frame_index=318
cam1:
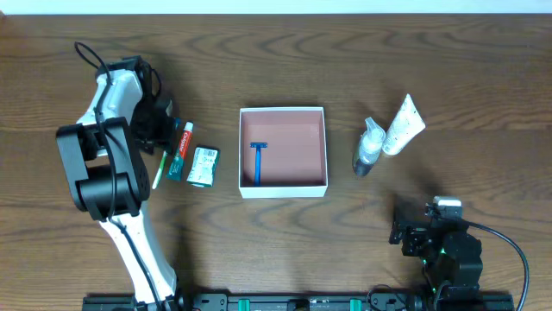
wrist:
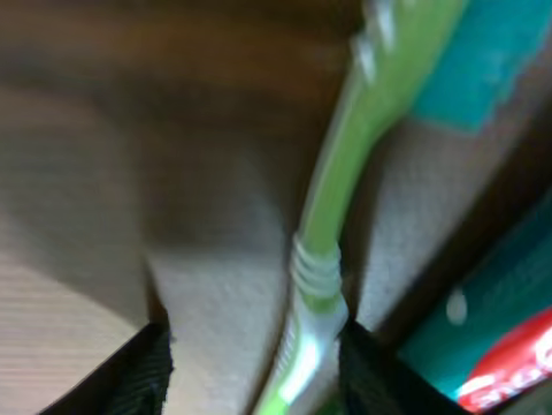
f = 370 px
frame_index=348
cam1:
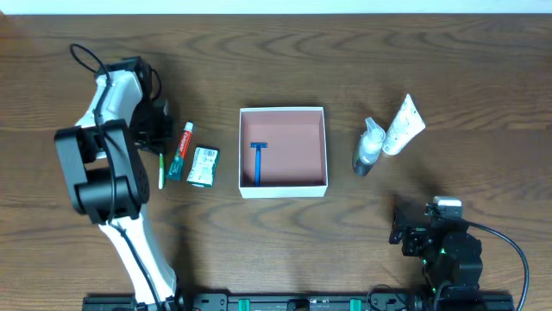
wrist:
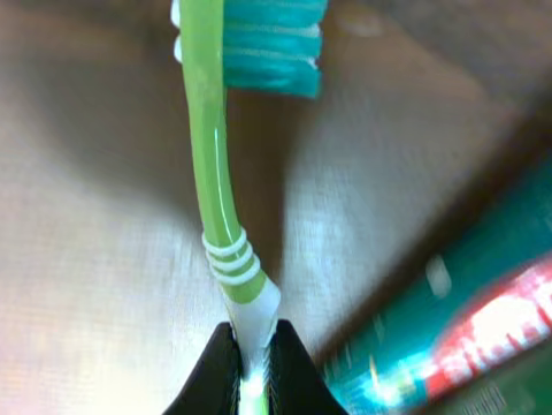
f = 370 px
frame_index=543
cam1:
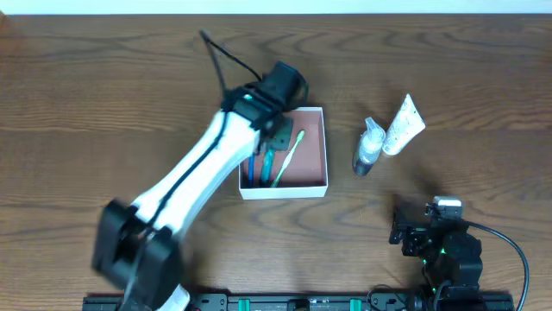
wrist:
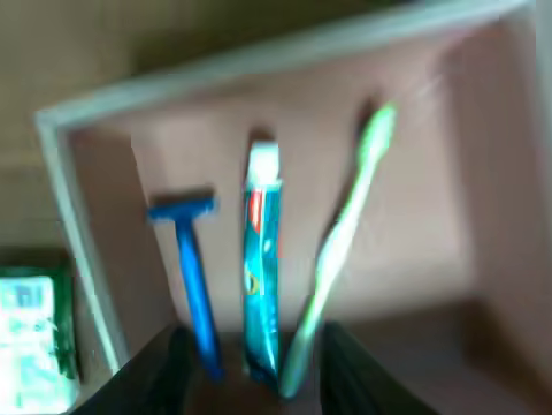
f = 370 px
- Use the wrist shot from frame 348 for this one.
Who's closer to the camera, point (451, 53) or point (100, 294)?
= point (451, 53)
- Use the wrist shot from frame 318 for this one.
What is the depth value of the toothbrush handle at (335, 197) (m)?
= 0.067
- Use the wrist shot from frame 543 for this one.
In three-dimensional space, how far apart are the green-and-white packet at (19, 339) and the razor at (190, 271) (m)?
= 0.109
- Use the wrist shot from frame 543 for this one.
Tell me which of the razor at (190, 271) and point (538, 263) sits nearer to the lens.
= point (538, 263)
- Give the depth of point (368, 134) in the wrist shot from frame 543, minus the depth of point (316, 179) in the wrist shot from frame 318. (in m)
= 0.165
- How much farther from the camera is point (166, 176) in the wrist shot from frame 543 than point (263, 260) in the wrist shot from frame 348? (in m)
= 0.134
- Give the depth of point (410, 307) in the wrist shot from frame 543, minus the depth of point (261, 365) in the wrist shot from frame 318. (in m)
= 0.140
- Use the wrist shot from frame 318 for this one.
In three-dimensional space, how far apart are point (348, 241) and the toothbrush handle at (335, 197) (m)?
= 0.014
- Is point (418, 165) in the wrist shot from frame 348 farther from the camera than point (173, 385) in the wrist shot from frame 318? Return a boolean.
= false
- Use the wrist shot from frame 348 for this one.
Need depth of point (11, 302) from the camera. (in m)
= 0.100
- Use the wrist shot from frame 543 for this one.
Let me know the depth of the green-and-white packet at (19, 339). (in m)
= 0.207
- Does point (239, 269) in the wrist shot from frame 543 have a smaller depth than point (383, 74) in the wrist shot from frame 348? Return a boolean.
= false
